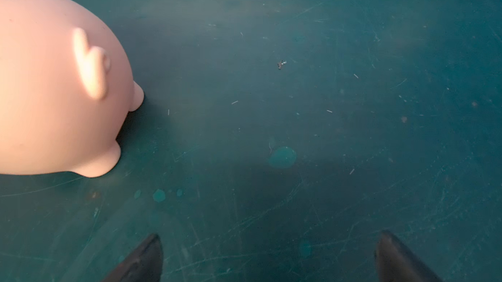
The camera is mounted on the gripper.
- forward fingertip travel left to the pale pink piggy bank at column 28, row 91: 4 cm
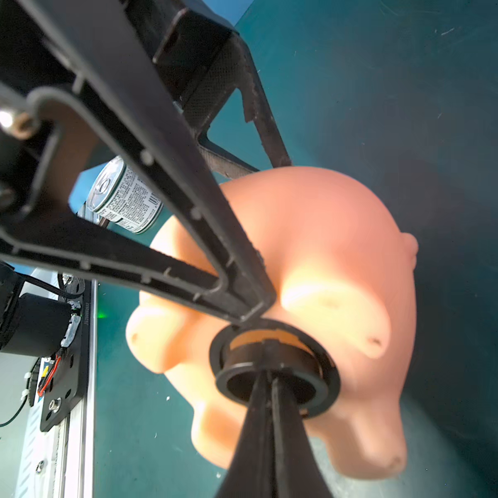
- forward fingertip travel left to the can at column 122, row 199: 25 cm
